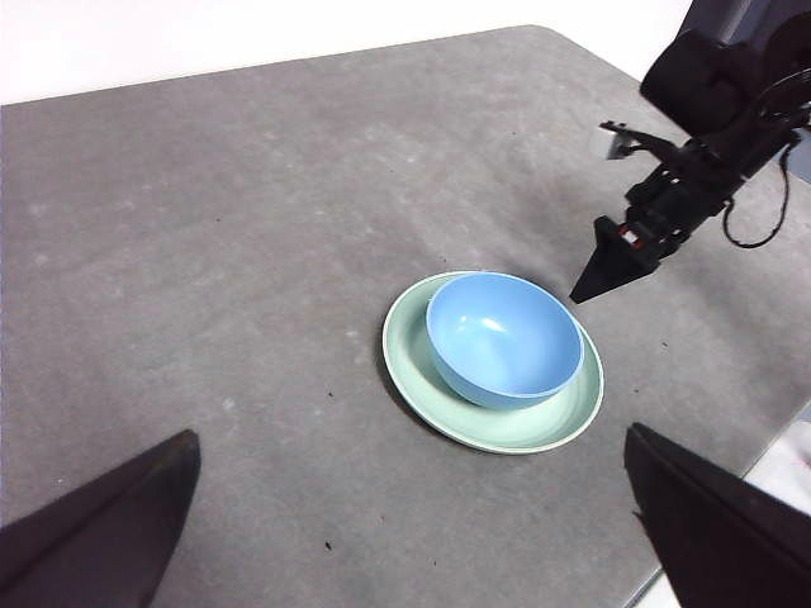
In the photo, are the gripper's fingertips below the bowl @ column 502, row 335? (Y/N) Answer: Y
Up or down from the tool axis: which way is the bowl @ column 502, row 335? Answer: down
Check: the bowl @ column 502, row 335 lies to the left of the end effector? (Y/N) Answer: N
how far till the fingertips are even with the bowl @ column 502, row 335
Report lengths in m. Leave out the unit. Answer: 0.390
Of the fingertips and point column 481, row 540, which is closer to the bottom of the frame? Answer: point column 481, row 540
